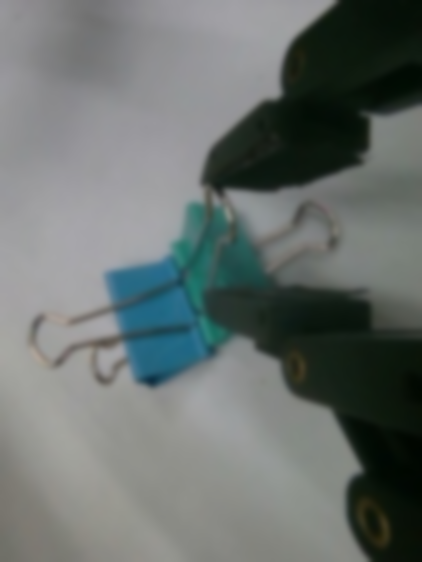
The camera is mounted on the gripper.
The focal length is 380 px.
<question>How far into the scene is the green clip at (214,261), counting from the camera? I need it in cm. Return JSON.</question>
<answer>{"answer_cm": 10.6}</answer>
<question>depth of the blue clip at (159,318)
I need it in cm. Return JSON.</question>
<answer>{"answer_cm": 13.6}</answer>
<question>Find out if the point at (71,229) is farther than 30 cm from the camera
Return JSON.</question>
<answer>{"answer": false}</answer>
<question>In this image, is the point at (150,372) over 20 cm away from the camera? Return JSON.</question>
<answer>{"answer": false}</answer>
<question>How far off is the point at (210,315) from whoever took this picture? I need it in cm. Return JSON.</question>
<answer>{"answer_cm": 9.9}</answer>
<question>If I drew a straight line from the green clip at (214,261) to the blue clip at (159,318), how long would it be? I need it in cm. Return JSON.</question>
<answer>{"answer_cm": 4.1}</answer>
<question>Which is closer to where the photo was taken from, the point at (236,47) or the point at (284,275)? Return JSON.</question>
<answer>{"answer": "point at (284,275)"}</answer>
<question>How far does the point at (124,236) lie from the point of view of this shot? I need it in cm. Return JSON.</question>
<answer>{"answer_cm": 16.8}</answer>
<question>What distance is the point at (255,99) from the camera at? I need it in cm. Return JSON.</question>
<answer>{"answer_cm": 15.1}</answer>
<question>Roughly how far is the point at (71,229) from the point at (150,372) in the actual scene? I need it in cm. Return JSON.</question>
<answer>{"answer_cm": 9.4}</answer>
